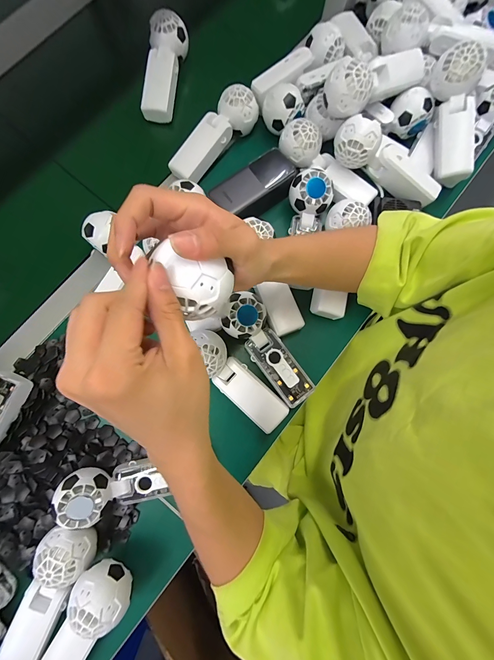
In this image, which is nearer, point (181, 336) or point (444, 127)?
point (181, 336)

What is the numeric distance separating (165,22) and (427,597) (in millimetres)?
747

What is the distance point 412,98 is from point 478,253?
1.038 feet

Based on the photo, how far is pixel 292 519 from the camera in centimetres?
32.7

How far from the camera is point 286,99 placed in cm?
40.1

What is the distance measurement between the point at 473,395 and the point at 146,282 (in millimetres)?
239

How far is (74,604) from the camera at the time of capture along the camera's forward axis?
288mm

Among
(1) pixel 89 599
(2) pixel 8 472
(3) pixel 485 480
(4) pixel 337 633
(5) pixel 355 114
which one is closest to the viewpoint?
(3) pixel 485 480

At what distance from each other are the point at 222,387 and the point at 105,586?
0.801 feet

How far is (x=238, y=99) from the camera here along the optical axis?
407 mm

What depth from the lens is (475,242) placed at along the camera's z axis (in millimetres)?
262

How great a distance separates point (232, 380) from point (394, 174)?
378 mm

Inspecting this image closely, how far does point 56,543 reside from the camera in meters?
0.314

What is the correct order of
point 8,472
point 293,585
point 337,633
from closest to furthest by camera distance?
point 337,633 → point 293,585 → point 8,472

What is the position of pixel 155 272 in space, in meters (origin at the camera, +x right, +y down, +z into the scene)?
(-0.057, -0.035, 0.170)

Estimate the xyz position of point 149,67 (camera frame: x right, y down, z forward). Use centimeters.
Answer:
(-16.0, -42.7, 44.8)

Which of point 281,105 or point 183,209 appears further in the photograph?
point 281,105

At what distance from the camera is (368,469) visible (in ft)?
0.868

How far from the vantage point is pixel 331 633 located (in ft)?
0.646

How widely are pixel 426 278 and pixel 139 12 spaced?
1197mm

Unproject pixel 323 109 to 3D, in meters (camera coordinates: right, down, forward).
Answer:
(0.113, -0.324, 0.403)

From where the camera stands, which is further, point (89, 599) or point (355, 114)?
point (355, 114)

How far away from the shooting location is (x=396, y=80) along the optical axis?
0.385 metres
